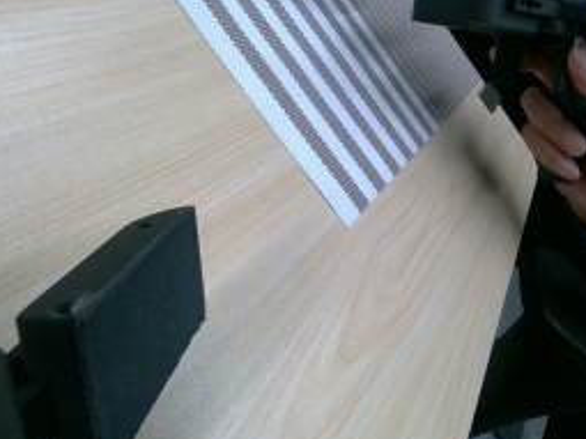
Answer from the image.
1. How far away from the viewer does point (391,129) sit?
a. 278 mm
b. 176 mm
a
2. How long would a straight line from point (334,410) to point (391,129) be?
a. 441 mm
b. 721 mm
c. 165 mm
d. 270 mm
c
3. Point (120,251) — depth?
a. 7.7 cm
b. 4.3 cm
a
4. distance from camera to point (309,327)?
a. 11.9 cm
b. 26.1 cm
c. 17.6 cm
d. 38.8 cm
c
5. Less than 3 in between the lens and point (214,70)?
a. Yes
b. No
b
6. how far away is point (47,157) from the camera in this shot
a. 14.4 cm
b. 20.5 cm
a
